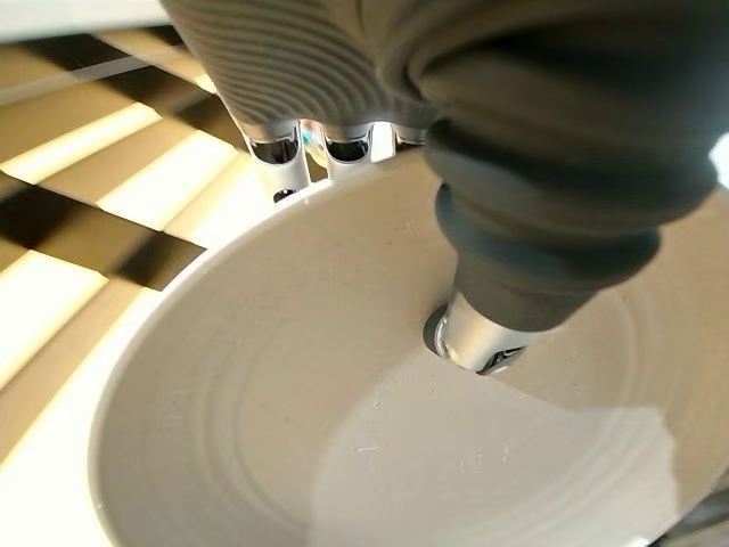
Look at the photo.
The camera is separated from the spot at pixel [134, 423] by 0.103 meters.
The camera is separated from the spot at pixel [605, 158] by 0.050 meters.
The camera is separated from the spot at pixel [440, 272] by 0.116 meters.
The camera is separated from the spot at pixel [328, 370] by 0.133 meters.
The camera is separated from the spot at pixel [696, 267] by 0.118 meters.
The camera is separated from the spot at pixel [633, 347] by 0.144 meters.
